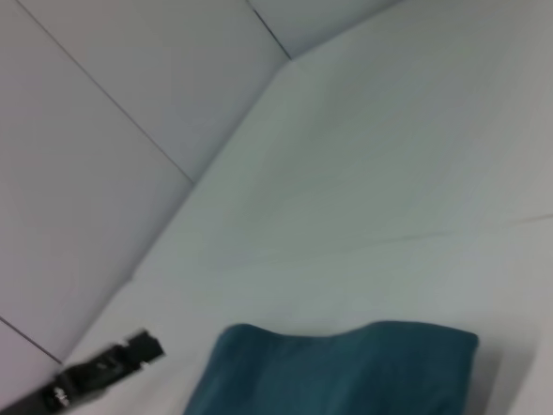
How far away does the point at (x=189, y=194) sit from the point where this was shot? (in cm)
Approximately 105.0 cm.

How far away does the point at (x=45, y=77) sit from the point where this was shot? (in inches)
Looks like 35.7 in.

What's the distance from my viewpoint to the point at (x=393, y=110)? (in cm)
Around 70.7 cm.

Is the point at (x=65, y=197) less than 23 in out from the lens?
nope

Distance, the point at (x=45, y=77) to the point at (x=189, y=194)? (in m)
Somewhere around 0.304 m.

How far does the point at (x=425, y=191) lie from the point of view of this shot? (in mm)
I'd estimate 538 mm.

